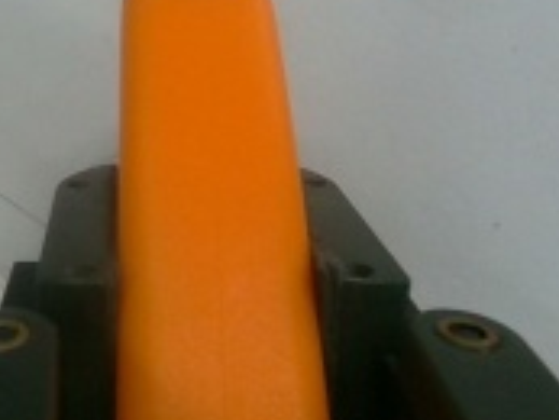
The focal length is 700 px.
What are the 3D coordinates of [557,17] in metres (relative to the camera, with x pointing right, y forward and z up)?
(0.073, 0.206, 0.052)

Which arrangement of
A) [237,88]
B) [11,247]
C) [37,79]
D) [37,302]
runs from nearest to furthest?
[37,302] → [237,88] → [11,247] → [37,79]

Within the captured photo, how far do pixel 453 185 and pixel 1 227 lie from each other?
0.107m

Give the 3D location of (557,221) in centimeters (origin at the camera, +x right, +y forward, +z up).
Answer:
(6.1, 17.6, -0.2)

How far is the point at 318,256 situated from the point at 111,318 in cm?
2.5

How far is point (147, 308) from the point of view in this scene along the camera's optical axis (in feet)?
0.263

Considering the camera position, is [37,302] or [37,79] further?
[37,79]

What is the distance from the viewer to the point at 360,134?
18.1 centimetres

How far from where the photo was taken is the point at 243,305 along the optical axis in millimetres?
82

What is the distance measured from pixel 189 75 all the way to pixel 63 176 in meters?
0.079

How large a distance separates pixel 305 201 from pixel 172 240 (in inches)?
0.87

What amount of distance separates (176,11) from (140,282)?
4.6 cm

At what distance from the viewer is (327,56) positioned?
19.1 centimetres

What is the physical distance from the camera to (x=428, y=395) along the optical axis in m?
0.072

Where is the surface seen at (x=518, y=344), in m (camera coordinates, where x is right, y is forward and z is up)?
(0.023, 0.078, -0.013)

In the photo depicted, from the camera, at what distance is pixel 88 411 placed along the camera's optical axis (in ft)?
0.254

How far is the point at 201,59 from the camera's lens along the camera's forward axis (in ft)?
0.325

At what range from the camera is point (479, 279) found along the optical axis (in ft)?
0.547

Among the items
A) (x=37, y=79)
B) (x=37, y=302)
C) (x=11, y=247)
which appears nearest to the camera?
(x=37, y=302)

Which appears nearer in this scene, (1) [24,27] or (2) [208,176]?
(2) [208,176]

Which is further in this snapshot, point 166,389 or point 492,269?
point 492,269

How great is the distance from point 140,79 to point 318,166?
0.272 ft

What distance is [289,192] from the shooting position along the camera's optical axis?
9.1cm
